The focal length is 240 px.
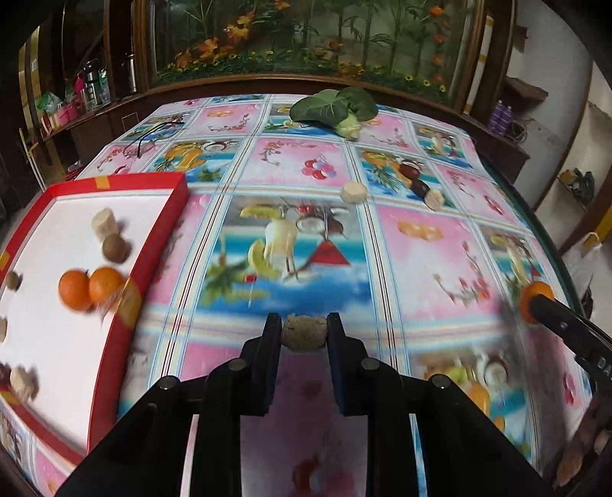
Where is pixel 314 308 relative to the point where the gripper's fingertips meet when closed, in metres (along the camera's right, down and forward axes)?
(0.007, -0.002, 0.024)

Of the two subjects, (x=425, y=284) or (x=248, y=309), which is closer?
(x=248, y=309)

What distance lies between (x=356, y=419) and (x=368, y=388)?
0.210 ft

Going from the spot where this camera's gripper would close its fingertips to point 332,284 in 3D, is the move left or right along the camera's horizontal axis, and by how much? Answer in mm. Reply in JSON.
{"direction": "right", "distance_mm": 21}

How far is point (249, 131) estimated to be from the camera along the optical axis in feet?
1.089

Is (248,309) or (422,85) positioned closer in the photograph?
(248,309)

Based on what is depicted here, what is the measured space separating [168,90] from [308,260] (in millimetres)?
1320

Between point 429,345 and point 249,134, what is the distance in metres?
0.353

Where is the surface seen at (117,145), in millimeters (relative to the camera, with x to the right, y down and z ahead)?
(-339, -208, 293)

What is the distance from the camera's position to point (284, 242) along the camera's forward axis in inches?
7.42

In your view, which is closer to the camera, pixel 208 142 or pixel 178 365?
pixel 178 365

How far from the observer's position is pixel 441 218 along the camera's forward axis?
0.231 meters

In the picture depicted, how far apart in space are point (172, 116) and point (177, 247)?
398mm

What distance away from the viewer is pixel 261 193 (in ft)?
0.740

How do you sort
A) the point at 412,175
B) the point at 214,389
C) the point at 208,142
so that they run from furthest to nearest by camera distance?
the point at 208,142 → the point at 412,175 → the point at 214,389

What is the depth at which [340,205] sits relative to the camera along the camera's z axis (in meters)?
0.222

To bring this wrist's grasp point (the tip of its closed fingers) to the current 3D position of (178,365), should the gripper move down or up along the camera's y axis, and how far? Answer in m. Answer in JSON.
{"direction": "down", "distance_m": 0.031}

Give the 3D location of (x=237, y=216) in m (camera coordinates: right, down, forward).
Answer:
(-0.058, -0.037, 0.203)

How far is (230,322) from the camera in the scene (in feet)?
0.468

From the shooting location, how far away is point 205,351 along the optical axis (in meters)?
0.128

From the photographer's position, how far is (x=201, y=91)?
0.897m

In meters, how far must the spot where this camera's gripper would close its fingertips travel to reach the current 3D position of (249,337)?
0.037

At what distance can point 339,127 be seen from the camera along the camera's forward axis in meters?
0.325

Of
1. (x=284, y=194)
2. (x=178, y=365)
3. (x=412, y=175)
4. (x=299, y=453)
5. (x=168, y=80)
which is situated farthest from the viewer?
(x=168, y=80)

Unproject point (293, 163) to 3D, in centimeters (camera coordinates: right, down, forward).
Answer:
(-1.2, -11.4, 26.8)

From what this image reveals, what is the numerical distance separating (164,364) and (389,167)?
32.8 cm

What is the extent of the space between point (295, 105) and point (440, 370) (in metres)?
0.399
